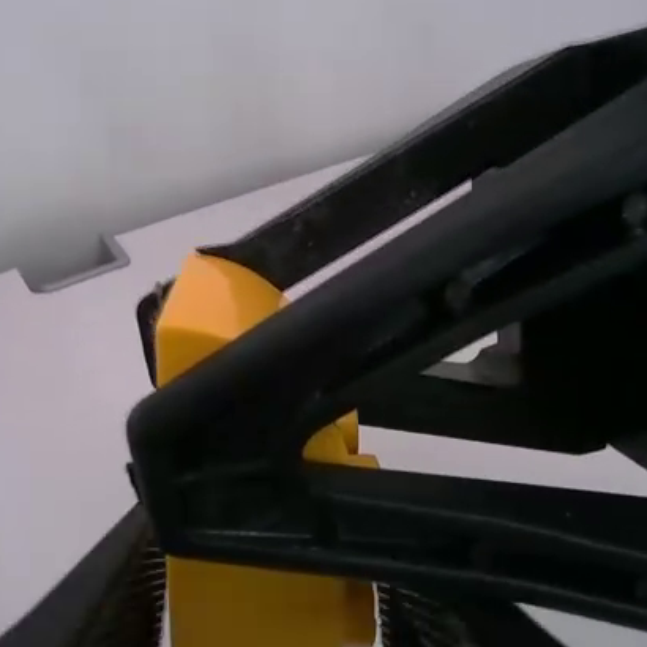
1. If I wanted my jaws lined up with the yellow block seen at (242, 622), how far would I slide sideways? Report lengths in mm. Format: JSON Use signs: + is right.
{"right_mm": -4}
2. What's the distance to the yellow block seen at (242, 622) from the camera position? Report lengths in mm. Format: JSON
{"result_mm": 75}
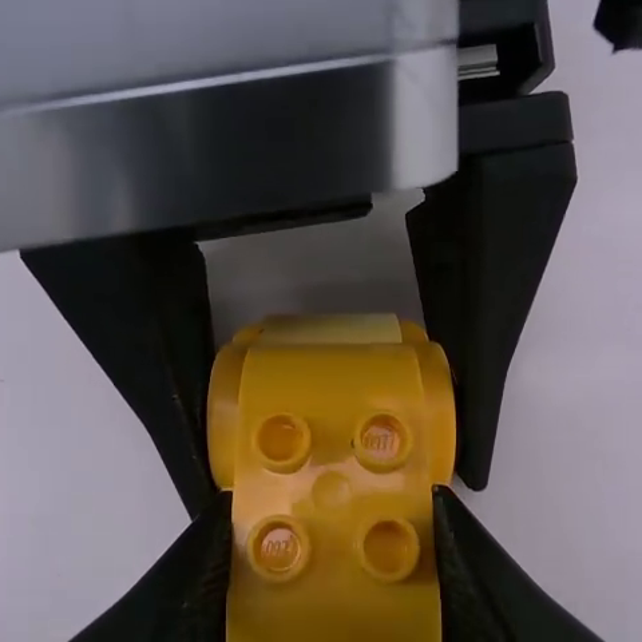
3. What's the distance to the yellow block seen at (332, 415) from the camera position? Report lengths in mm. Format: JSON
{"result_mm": 86}
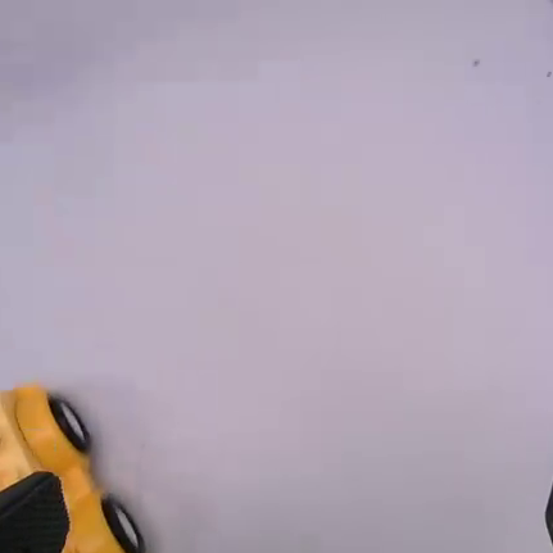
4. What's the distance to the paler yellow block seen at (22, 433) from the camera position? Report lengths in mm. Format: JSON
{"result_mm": 185}
